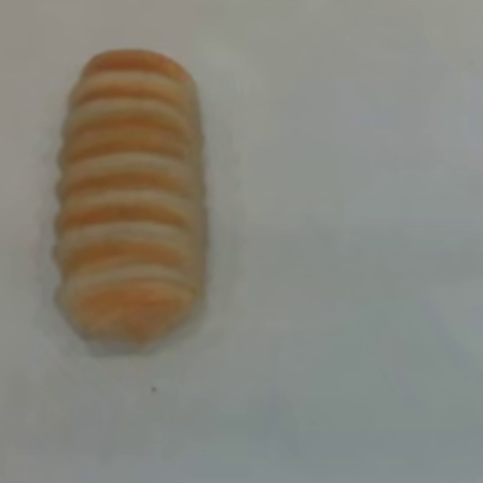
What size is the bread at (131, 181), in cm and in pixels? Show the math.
True size ≈ 14.0 cm
Edges: (131, 50), (131, 350)
Size in the image = 350 − 50 = 300 px
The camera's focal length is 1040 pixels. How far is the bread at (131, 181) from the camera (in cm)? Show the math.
Distance from the camera = focal length × true size / size in the image = 1040 × 14.0 / 300 = 48.5 cm
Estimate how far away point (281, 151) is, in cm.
51.0
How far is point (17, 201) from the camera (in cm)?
48.8
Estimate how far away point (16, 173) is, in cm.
49.5
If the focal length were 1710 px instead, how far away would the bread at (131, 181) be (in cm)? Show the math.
Distance from the camera = focal length × true size / size in the image = 1710 × 14.0 / 300 = 79.8 cm
